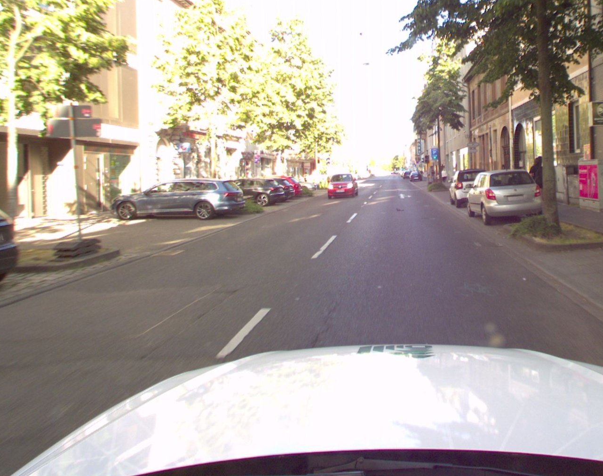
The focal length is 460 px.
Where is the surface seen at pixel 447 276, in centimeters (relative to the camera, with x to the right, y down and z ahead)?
(215, 56, 650)

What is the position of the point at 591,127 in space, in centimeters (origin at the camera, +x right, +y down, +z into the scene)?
(937, -343, 1301)

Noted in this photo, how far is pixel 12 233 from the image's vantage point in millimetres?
7903

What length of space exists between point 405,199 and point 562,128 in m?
9.26

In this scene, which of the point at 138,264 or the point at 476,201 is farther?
the point at 476,201

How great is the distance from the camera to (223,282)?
7077mm

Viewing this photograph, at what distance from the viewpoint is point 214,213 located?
56.8 ft

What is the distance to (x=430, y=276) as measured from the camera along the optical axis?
6.62 m

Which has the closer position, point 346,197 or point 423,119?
point 346,197

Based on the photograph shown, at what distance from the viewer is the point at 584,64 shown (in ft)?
43.6

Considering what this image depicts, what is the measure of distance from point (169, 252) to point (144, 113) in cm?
1585

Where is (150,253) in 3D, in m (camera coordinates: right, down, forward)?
(-3.09, 0.25, 10.69)

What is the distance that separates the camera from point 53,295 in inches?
289

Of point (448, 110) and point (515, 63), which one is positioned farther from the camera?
point (448, 110)

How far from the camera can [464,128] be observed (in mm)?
37947

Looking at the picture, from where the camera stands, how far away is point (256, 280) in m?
6.99

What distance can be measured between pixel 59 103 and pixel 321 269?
6.38 meters

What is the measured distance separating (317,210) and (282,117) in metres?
11.9

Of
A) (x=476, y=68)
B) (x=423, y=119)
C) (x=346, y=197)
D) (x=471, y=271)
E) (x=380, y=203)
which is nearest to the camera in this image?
(x=471, y=271)

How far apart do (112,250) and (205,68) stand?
32.8ft

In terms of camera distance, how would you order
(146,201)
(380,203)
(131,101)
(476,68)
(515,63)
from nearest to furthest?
(515,63) → (476,68) → (146,201) → (380,203) → (131,101)

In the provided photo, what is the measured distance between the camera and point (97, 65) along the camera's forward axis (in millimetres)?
11098

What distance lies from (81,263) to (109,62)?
4.25 metres
